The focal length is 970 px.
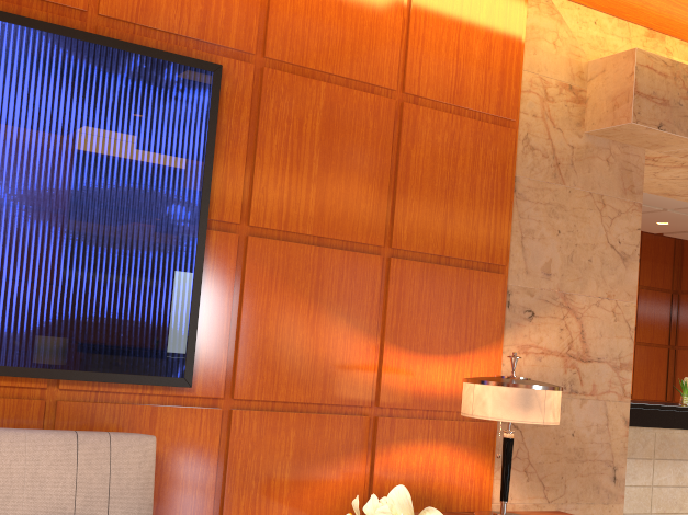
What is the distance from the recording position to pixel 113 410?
411 centimetres

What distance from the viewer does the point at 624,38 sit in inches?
233

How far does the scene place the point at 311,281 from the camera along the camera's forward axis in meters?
4.64

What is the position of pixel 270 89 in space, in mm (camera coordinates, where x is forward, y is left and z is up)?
(4576, 346, 790)

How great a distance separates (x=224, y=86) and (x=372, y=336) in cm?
141

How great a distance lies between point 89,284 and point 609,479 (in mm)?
3320

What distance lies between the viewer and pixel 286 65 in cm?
465

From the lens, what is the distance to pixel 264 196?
4.54 meters

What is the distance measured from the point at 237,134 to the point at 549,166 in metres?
1.97

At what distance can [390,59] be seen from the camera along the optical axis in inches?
195

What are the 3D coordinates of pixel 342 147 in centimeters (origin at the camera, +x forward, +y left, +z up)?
(477, 1, 54)

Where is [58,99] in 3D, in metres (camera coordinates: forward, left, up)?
(3.99, 1.18, 0.65)

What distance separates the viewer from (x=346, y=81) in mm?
4824

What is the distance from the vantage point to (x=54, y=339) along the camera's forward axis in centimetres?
394

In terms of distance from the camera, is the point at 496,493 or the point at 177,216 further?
the point at 496,493

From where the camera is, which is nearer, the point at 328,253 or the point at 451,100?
the point at 328,253

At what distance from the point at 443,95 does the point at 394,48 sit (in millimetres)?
373

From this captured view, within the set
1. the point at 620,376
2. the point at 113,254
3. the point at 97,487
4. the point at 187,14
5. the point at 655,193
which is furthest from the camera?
the point at 655,193

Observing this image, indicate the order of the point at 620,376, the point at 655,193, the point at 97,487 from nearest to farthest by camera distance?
1. the point at 97,487
2. the point at 620,376
3. the point at 655,193

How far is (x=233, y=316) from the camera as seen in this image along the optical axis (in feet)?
14.6

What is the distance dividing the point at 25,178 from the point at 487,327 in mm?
2524

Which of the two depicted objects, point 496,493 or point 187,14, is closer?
point 187,14

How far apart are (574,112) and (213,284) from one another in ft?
8.21
